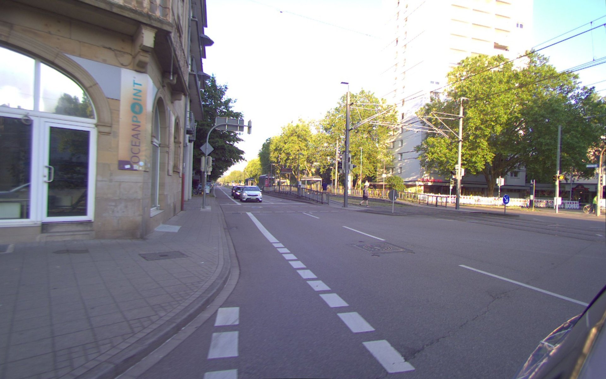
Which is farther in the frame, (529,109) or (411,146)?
(411,146)

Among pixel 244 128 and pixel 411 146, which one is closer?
pixel 244 128

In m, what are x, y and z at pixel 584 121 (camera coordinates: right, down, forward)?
(37.31, -8.09, 40.99)

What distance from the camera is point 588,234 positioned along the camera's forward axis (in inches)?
406

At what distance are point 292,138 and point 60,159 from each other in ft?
230

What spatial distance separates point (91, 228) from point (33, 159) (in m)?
1.73

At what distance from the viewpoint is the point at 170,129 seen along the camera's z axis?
11307 millimetres

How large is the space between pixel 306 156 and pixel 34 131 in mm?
73133

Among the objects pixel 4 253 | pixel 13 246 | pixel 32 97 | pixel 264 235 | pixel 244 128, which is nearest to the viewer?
pixel 4 253

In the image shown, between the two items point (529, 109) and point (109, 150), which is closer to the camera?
point (109, 150)

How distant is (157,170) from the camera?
10386 millimetres

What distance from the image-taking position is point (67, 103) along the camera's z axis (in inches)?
262

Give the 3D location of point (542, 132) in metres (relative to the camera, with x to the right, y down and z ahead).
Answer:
(29.70, -6.26, 38.17)

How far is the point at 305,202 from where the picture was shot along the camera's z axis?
85.6 feet

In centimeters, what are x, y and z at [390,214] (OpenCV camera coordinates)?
(489, 148, 1665)

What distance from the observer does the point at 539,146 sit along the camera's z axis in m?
38.1

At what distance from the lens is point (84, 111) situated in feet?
22.5

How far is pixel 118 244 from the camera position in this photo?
653cm

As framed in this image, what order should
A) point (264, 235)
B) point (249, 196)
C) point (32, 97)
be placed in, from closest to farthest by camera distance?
point (32, 97) → point (264, 235) → point (249, 196)

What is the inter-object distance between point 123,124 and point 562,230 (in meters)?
14.3

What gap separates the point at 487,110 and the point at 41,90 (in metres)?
47.8

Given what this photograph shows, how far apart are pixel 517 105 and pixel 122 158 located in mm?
44767

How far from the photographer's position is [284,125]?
3069 inches
